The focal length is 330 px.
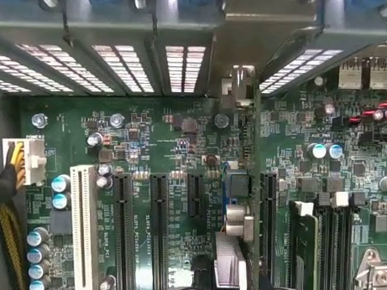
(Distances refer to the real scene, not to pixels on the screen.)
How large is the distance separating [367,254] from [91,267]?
0.16 m

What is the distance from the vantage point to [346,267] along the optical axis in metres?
0.19

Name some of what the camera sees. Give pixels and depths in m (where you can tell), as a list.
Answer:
- gpu [232,243]
- motherboard [176,160]: 0.189 m

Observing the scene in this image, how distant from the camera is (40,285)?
178 mm

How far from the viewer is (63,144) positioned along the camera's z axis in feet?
0.61

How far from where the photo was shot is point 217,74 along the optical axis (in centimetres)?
13.2

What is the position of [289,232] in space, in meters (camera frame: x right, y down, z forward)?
(0.057, 0.052, 0.192)

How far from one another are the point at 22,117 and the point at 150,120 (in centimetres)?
6.9

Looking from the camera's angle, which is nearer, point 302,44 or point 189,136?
point 302,44

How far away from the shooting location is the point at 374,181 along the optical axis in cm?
19.3

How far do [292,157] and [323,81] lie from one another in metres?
0.05

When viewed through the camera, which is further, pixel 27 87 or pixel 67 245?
pixel 67 245

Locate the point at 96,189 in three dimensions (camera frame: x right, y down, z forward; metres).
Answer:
(-0.053, 0.024, 0.183)

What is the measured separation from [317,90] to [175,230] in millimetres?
115

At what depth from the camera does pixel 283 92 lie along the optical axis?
18.4cm

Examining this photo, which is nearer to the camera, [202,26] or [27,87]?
[202,26]

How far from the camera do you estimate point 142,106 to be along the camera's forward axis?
18.9 cm

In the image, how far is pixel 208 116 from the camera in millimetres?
190
